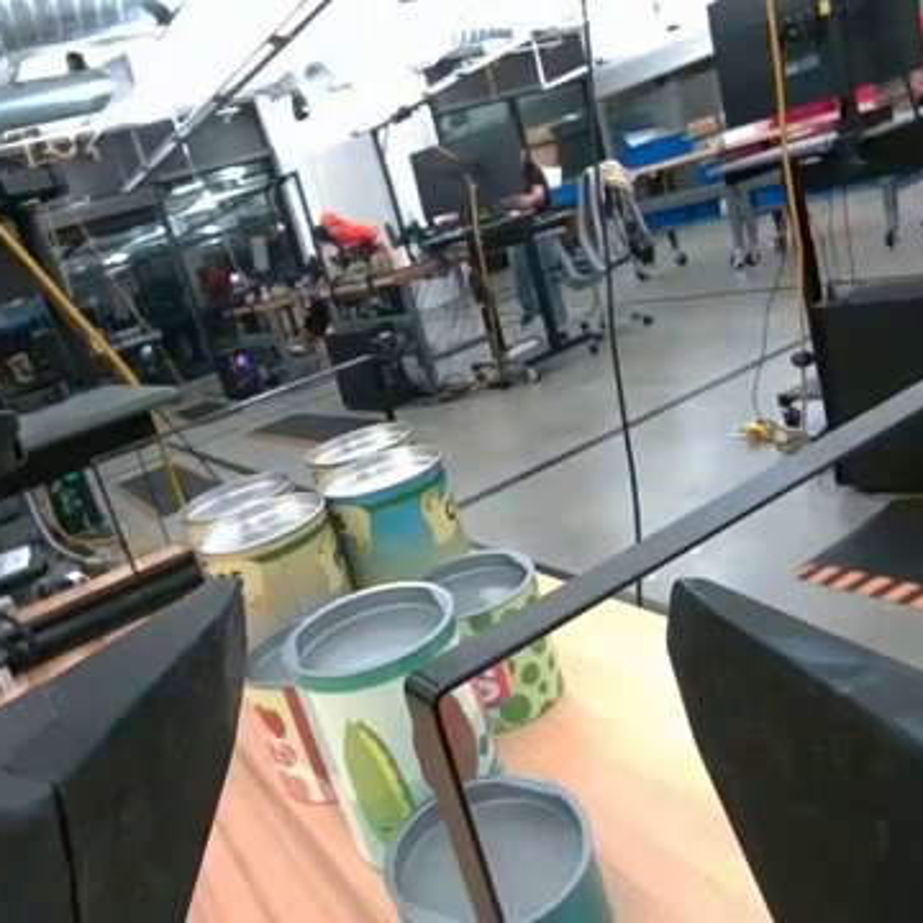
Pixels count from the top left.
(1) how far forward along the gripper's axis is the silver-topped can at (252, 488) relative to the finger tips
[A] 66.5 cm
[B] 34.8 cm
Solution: B
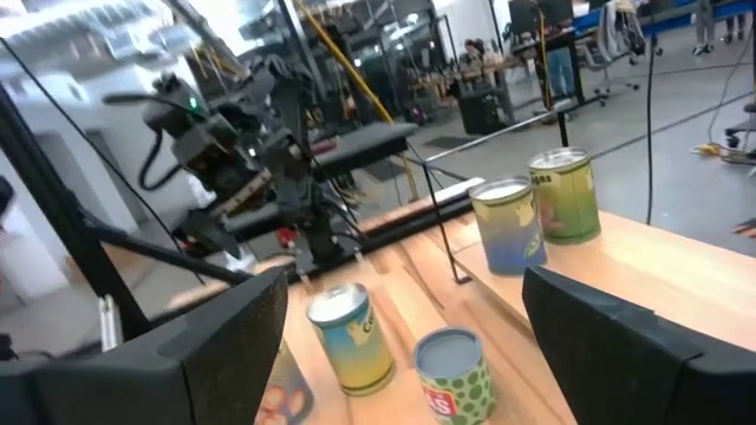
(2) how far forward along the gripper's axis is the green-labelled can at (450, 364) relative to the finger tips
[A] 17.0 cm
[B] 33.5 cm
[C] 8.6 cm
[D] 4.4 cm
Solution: A
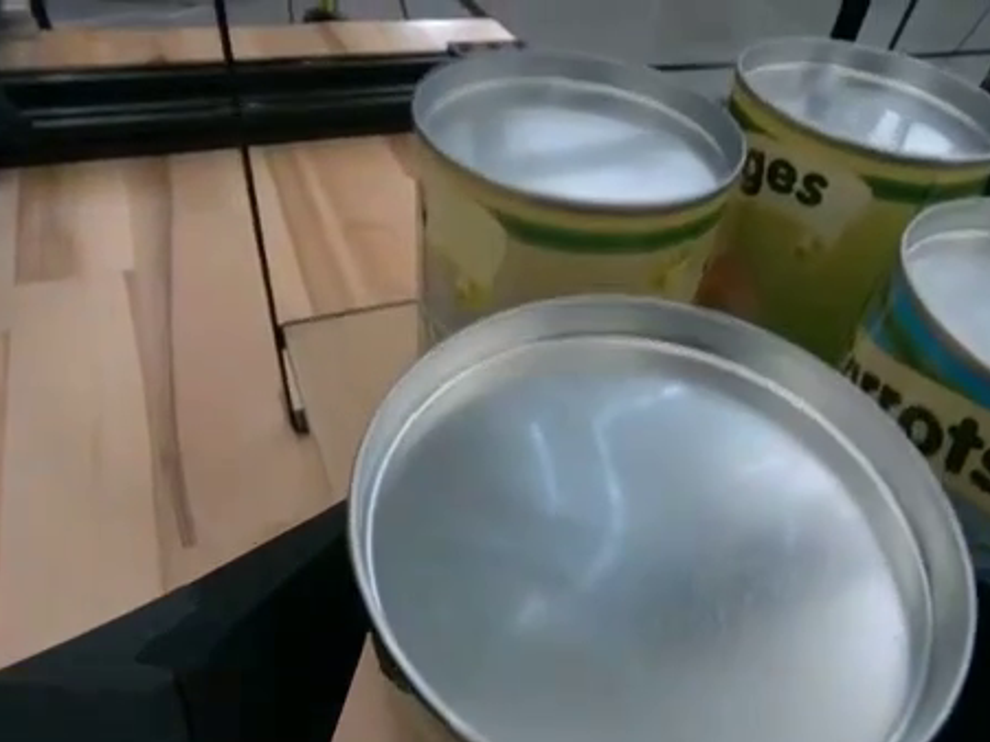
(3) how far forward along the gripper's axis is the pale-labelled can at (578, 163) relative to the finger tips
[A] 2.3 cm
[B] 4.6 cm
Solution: B
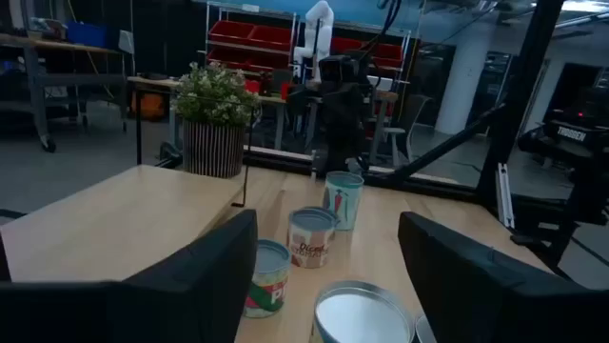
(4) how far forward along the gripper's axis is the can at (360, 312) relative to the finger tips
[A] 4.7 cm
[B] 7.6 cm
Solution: B
